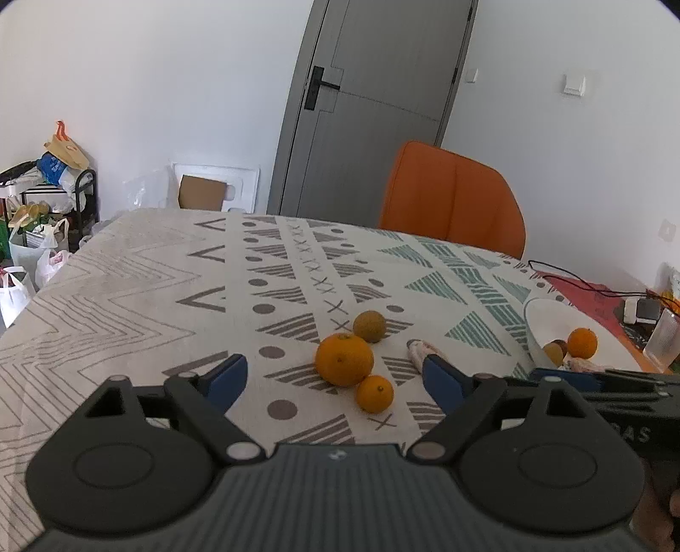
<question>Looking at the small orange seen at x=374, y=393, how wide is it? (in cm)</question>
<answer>Around 2.6 centimetres, I'd say.</answer>
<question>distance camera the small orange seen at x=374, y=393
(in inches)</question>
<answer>About 7.4 inches.</answer>
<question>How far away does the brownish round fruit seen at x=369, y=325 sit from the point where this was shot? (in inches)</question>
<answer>It's roughly 9.9 inches from the lens.</answer>
